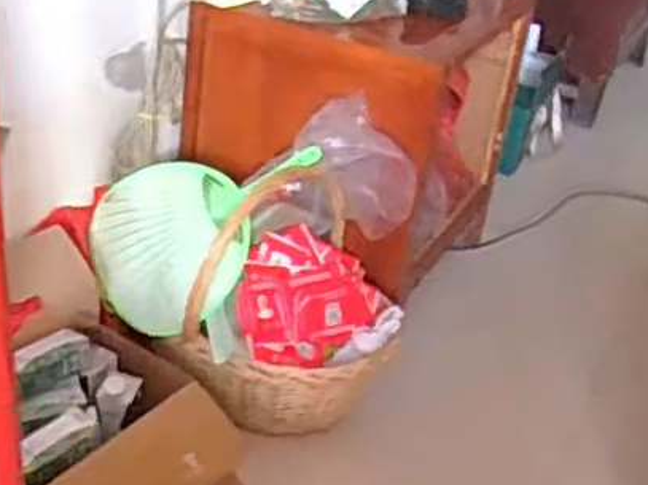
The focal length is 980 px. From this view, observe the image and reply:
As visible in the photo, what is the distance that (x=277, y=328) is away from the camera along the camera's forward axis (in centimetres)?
131.5

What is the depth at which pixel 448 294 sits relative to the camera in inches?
90.79

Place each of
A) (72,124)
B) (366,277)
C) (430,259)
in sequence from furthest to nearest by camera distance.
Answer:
1. (430,259)
2. (366,277)
3. (72,124)

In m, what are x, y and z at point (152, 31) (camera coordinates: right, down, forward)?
(-0.250, -0.308, 1.409)

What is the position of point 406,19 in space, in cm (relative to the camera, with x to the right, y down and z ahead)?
(13.2, -35.4, 153.9)

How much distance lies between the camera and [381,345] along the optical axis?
1.355 meters

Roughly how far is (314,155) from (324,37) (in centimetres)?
20.0

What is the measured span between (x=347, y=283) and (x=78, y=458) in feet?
1.633

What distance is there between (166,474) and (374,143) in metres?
0.564

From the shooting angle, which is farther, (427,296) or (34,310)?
(427,296)

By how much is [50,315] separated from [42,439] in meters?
0.191

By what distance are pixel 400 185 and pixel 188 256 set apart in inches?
12.73

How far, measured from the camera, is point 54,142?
1343 mm

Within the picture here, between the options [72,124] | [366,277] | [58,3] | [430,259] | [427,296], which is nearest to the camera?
[58,3]

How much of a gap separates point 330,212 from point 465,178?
421mm

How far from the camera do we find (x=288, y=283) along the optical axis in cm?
135.5

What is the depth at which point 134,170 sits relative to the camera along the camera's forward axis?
147.5cm

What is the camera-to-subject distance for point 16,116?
126.1cm

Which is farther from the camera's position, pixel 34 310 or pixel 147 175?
pixel 147 175

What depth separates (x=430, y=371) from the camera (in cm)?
236.0

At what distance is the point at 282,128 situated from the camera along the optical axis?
1.543 metres

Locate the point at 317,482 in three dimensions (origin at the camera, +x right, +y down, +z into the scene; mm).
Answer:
(-8, 286, 1180)

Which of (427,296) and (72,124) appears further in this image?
(427,296)
